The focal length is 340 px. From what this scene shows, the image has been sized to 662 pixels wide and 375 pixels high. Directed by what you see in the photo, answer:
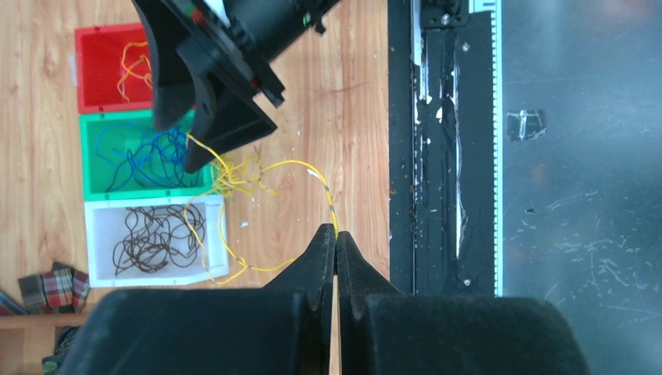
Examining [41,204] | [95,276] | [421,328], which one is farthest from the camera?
[41,204]

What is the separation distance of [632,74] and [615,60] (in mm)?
32

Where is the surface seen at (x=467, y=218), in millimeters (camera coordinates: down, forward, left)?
(41, 503, -195)

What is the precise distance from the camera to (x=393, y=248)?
522mm

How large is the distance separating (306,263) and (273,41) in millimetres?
168

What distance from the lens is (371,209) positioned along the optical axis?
1.697ft

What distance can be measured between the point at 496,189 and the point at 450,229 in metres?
0.090

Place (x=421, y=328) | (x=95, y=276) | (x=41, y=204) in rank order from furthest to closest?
(x=41, y=204)
(x=95, y=276)
(x=421, y=328)

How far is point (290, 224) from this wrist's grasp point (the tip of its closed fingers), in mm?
385

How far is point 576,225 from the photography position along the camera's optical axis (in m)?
0.493

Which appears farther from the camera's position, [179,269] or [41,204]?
[41,204]

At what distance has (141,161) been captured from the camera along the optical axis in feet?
1.750

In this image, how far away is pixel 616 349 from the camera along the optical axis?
492 millimetres

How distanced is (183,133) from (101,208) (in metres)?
0.158

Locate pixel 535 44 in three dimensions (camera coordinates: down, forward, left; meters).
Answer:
(-0.217, 0.495, -0.295)

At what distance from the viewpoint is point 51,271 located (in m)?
0.553

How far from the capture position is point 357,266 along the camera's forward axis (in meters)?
0.096

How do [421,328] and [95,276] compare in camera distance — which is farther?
[95,276]

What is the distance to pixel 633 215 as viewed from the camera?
0.487 metres

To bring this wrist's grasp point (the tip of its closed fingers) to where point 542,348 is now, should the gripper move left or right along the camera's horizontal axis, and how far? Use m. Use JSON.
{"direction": "right", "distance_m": 0.020}

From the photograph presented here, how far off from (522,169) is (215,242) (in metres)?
0.467

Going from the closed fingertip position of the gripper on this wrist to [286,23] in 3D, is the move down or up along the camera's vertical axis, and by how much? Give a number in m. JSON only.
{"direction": "up", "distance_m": 0.124}

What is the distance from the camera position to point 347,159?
0.519 metres

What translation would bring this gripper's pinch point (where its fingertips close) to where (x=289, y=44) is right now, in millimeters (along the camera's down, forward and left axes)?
(-117, 77, 31)

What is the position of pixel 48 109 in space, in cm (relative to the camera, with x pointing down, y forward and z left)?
(-13.4, 55.0, 47.8)

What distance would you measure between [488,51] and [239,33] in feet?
1.421
